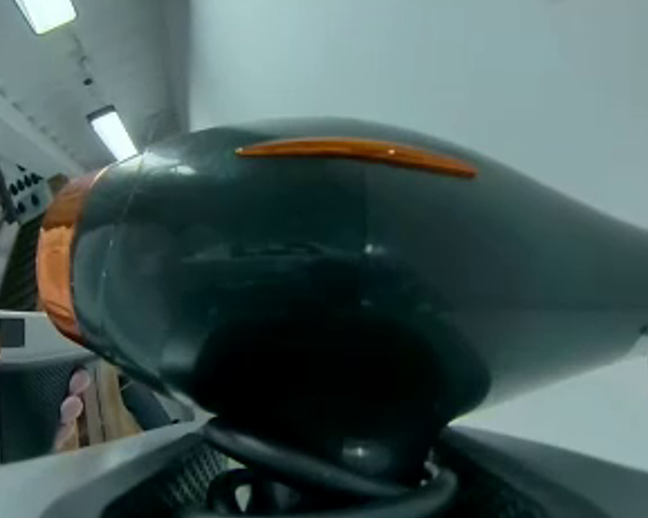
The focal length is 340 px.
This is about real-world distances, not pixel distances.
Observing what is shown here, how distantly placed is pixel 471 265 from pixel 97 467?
0.098 meters

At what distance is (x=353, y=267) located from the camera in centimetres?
6.4

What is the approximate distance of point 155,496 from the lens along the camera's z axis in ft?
0.222

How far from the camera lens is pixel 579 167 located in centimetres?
36.4

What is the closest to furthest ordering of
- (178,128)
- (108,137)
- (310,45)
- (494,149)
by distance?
1. (494,149)
2. (310,45)
3. (108,137)
4. (178,128)

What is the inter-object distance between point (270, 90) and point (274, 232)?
3.687ft

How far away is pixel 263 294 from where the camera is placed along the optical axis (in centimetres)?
6.6

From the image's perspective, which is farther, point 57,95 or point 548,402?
point 57,95

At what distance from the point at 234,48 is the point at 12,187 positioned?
4510 millimetres

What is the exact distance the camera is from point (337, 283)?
0.065m

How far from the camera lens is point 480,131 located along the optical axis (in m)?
0.471

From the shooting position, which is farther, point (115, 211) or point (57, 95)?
point (57, 95)

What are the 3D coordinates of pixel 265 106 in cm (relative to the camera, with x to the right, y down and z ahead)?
(-20.4, -53.4, 111.8)

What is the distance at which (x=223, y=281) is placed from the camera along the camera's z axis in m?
0.066

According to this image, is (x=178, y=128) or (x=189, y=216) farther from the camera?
(x=178, y=128)

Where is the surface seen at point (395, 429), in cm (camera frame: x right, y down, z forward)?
(1.8, 4.3, 7.9)

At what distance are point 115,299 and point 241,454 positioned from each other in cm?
4.8

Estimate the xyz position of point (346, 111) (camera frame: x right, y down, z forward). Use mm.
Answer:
(51, -340, 740)

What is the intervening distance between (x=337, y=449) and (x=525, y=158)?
0.488 metres

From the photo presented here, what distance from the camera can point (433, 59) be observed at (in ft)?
1.545

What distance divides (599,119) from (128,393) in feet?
8.445

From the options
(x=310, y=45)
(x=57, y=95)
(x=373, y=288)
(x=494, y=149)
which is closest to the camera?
(x=373, y=288)

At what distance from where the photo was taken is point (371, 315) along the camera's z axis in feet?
0.221
